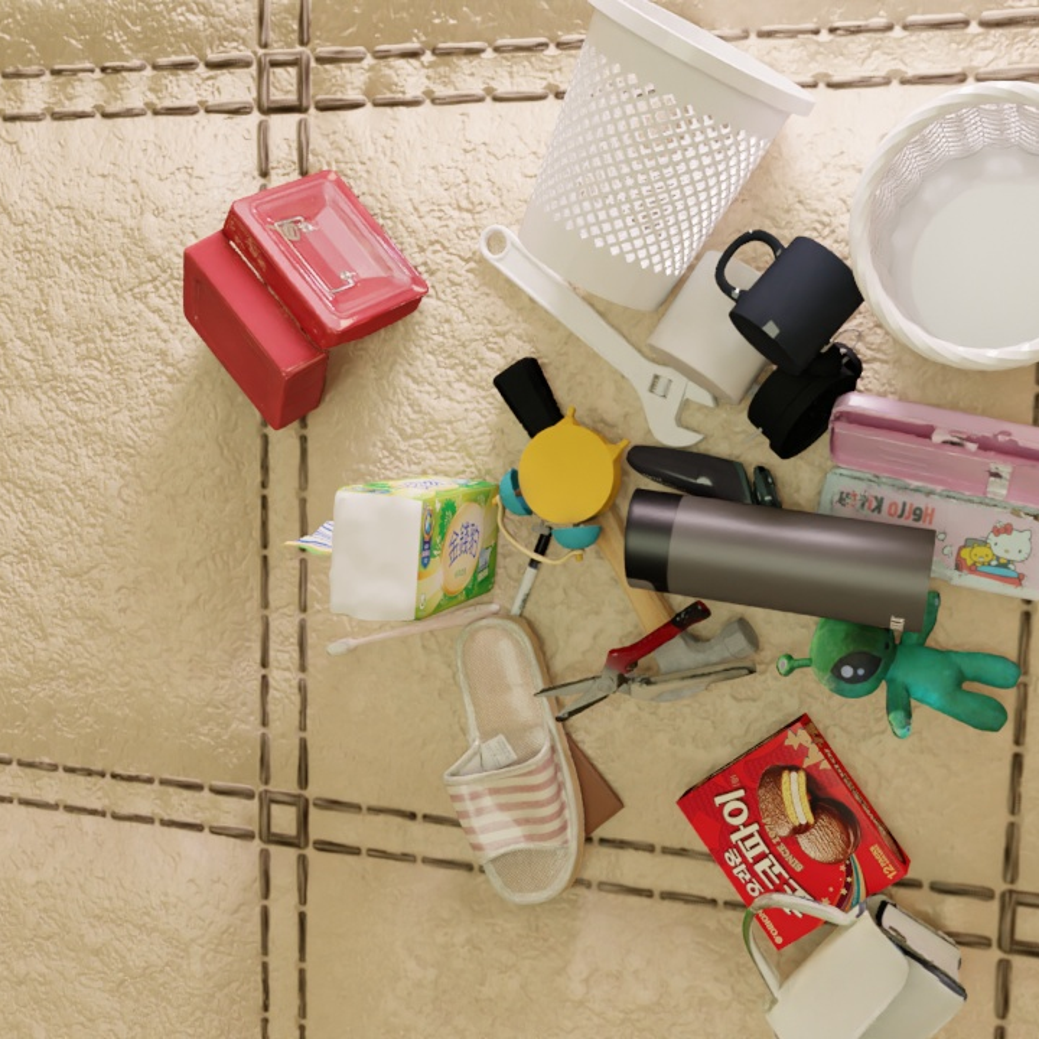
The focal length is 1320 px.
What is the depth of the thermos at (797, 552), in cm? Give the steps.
Opposite edges: (624, 538), (930, 581)
Physical size parallel to the image plane ≈ 24.7 cm
Size in pixels = sqrt((930 - 624)^2 + (581 - 538)^2) = 309 px
Depth = focal length * physical size / size in pixels = 1320 * 24.7 / 309 = 105.5 cm
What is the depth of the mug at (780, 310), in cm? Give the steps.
Opposite edges: (726, 247), (831, 343)
Physical size parallel to the image plane ≈ 10.7 cm
Size in pixels = sqrt((831 - 726)^2 + (343 - 247)^2) = 142 px
Depth = focal length * physical size / size in pixels = 1320 * 10.7 / 142 = 99.5 cm
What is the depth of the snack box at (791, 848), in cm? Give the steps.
Opposite edges: (741, 754), (845, 908)
Physical size parallel to the image plane ≈ 15.9 cm
Size in pixels = sqrt((845 - 741)^2 + (908 - 754)^2) = 186 px
Depth = focal length * physical size / size in pixels = 1320 * 15.9 / 186 = 112.8 cm
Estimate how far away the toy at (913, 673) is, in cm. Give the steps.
Opposite edges: (819, 620), (1007, 721)
Physical size parallel to the image plane ≈ 17.4 cm
Size in pixels = sqrt((1007 - 819)^2 + (721 - 620)^2) = 213 px
Depth = focal length * physical size / size in pixels = 1320 * 17.4 / 213 = 107.8 cm
